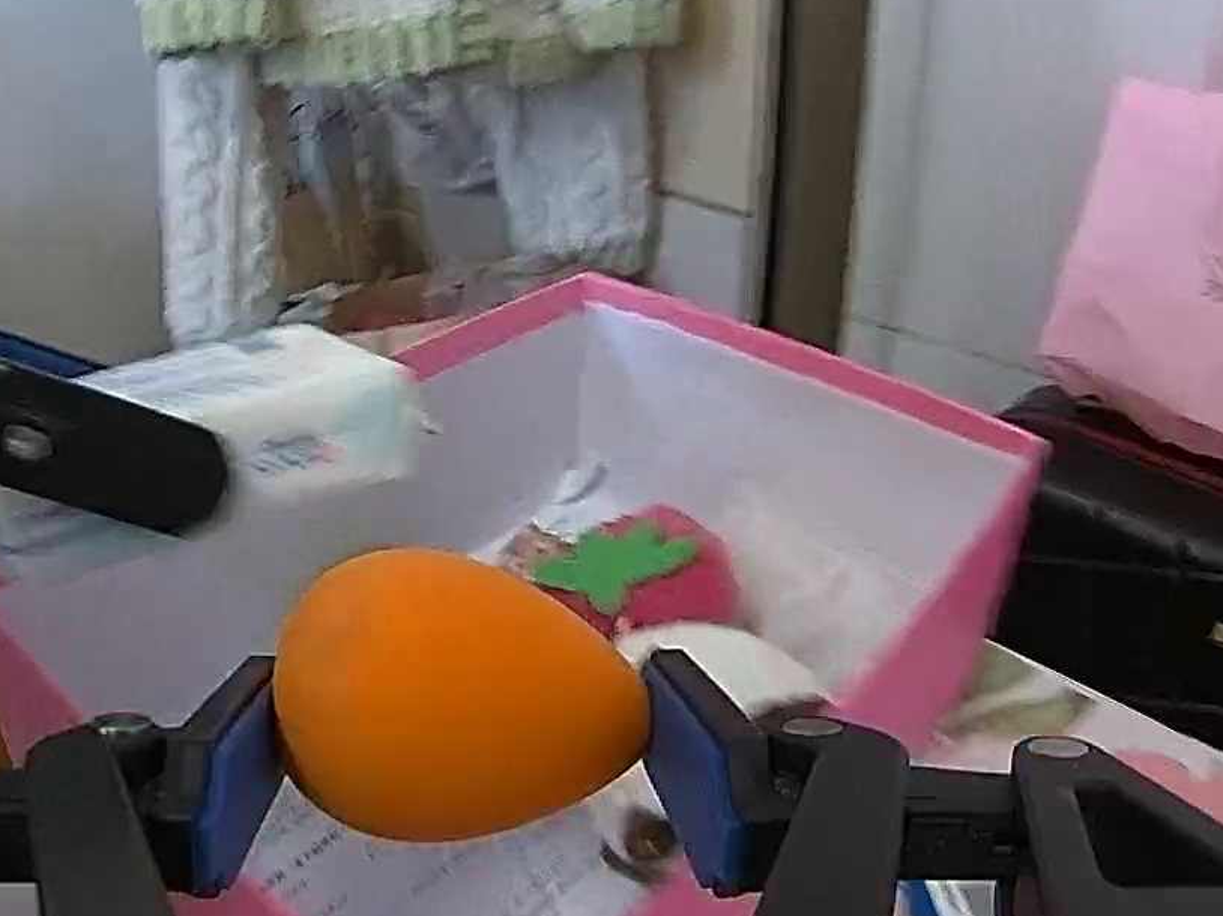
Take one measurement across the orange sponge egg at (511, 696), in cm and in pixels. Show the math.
True size ≈ 4.4 cm
Edge pixels: (272, 696), (646, 696)
Size in pixels = 646 - 272 = 374 px
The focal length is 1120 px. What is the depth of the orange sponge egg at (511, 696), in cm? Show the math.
Depth = focal length × true size / size in pixels = 1120 × 4.4 / 374 = 13.2 cm
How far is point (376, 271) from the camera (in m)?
1.68
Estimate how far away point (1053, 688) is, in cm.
38.9
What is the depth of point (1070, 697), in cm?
38.3
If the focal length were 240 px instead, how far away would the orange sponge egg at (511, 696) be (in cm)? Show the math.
Depth = focal length × true size / size in pixels = 240 × 4.4 / 374 = 2.8 cm
